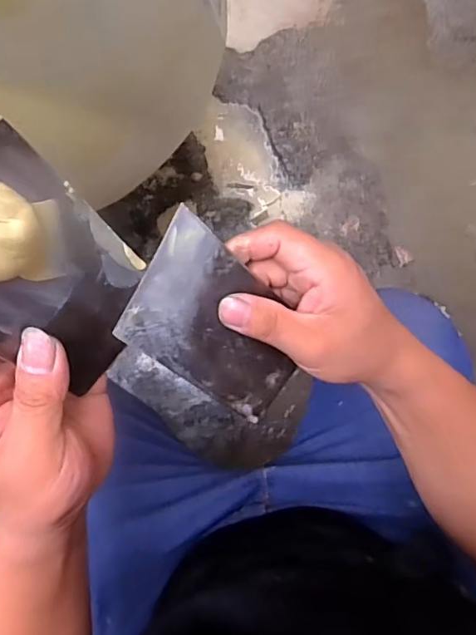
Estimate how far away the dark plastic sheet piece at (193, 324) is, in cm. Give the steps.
Edge pixels: (142, 276), (297, 369)
Physical size ≈ 10.5 cm
Size in pixels = sqrt((297 - 142)^2 + (369 - 276)^2) = 181 px
Focal length ≈ 510 px
Depth = focal length * physical size / size in pixels = 510 * 10.5 / 181 = 29.6 cm
